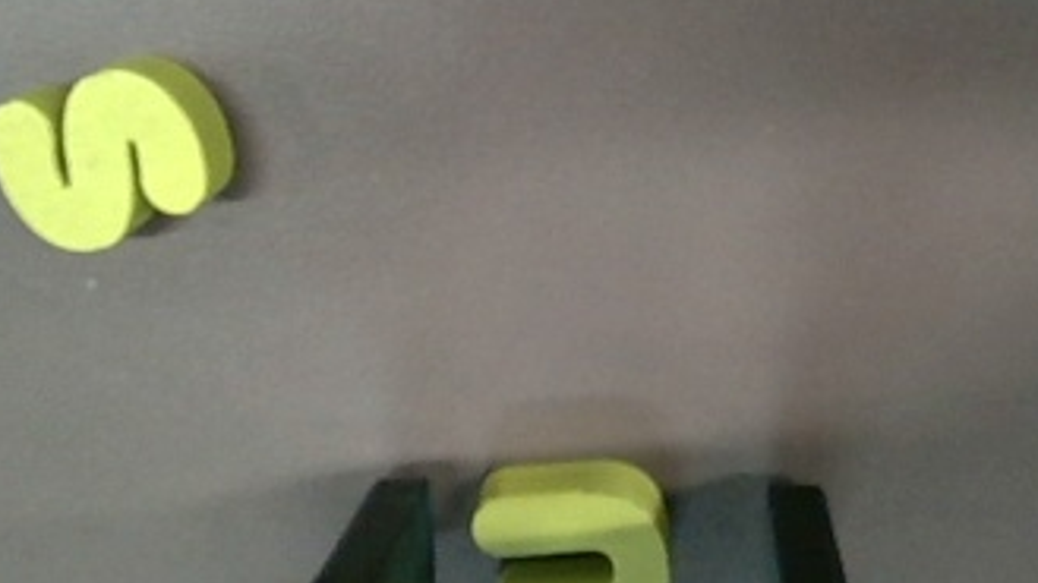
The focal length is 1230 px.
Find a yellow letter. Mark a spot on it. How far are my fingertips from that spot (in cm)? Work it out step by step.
Where the fingertips would meet: at (605, 556), depth ≈ 16.4 cm
Yellow letter: at (121, 146), depth ≈ 14.0 cm
Ahead = object depth - fingertip depth = 14.0 - 16.4 = -2.4 cm
Right of the fingertips ≈ -5.4 cm
Down from the fingertips ≈ -5.6 cm
Straight-line distance = √(ahead² + right² + down²) = √((-2.4)² + (-5.4)² + (-5.6)²) = 8.1 cm
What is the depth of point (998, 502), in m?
0.160
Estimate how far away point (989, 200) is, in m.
0.149
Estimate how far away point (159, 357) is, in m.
0.156
